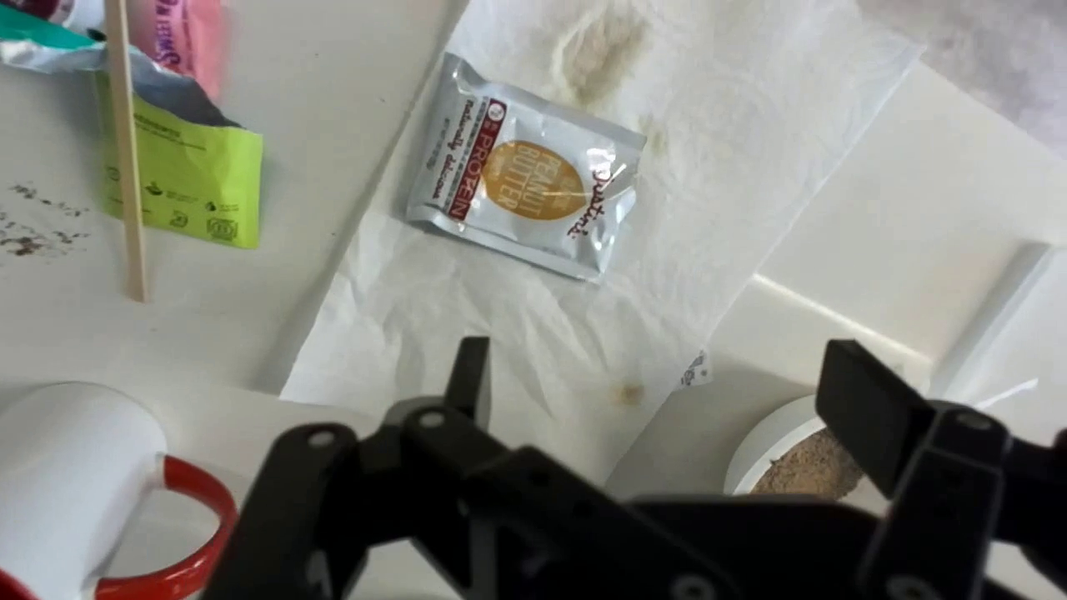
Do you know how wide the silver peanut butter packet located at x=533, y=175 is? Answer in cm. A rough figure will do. 7
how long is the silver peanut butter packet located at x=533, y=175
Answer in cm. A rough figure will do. 10
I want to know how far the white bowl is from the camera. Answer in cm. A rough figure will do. 29
